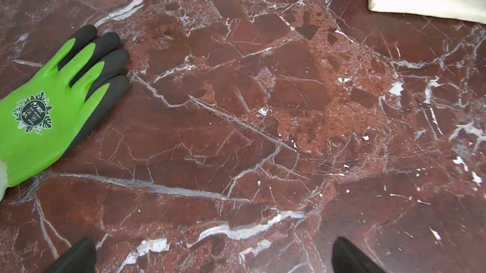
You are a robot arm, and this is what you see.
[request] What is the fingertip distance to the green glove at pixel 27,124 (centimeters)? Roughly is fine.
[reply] 26
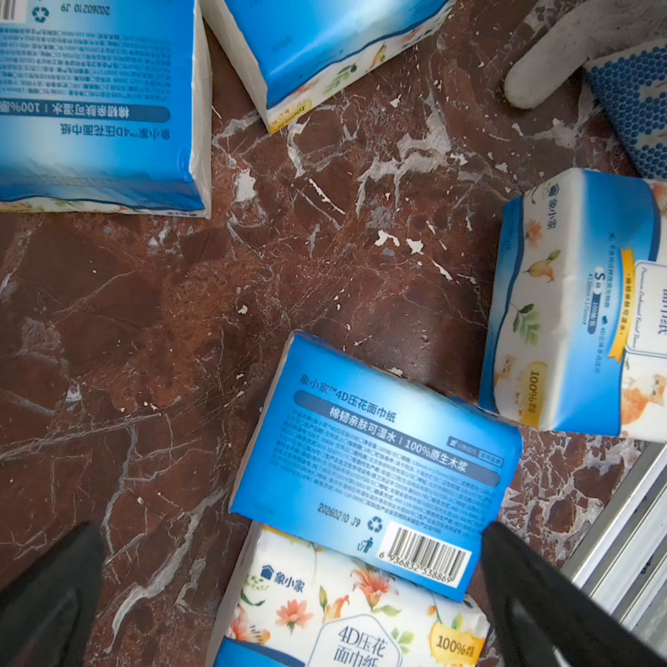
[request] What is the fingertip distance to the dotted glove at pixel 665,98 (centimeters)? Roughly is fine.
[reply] 35
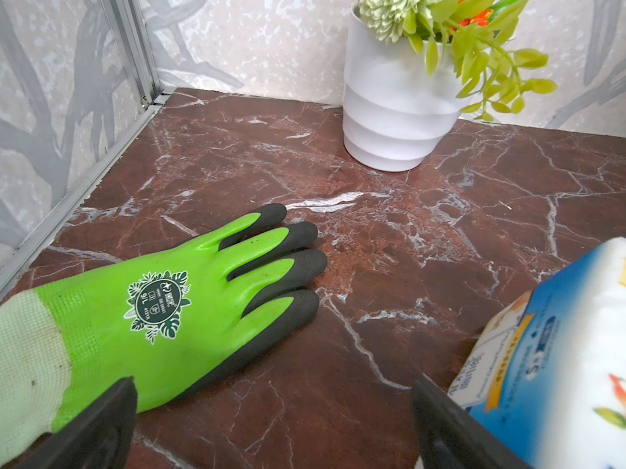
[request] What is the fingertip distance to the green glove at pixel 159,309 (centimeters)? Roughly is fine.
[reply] 10
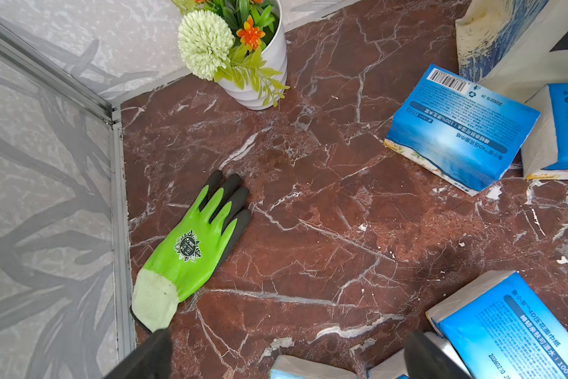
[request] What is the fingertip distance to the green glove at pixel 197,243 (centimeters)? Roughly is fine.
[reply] 31
